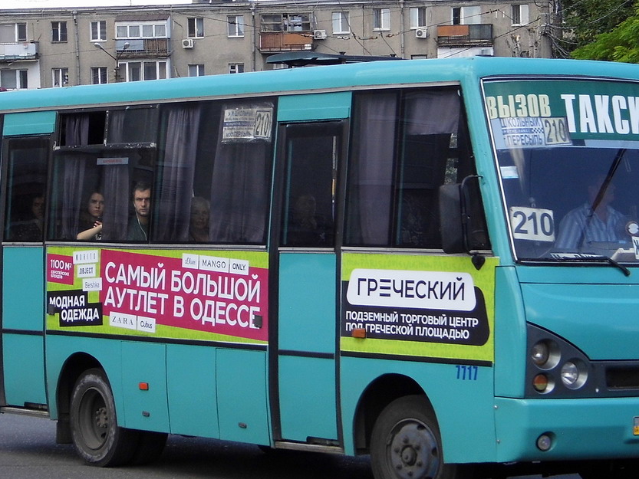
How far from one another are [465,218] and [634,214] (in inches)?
45.7

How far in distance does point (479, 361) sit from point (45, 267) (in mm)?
4988

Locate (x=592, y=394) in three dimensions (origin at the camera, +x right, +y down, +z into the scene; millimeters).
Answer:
(1535, 871, 7873)

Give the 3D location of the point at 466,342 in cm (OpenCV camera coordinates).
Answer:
(85, 60, 813)

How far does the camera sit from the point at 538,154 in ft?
27.1

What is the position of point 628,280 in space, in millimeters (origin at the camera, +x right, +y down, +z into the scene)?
(1799, 241, 8144)

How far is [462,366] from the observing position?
26.7 feet

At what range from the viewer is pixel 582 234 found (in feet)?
26.9

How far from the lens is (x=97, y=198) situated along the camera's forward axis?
450 inches

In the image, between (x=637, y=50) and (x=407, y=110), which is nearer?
(x=407, y=110)

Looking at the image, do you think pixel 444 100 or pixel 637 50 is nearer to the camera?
pixel 444 100

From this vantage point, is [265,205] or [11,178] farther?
[11,178]

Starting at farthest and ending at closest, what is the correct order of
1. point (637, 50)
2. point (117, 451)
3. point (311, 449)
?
1. point (637, 50)
2. point (117, 451)
3. point (311, 449)

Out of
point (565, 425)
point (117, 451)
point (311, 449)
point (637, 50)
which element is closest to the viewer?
point (565, 425)

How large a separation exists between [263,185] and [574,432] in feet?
10.0

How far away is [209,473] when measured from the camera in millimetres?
11015

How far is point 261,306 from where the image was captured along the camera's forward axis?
9652 mm

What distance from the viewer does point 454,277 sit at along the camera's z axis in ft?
27.0

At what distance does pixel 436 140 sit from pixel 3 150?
5.21m

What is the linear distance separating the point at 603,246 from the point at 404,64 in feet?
5.68

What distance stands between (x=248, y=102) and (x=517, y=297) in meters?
3.00

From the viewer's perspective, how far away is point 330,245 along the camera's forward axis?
30.1ft

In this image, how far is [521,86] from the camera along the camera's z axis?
27.5 ft
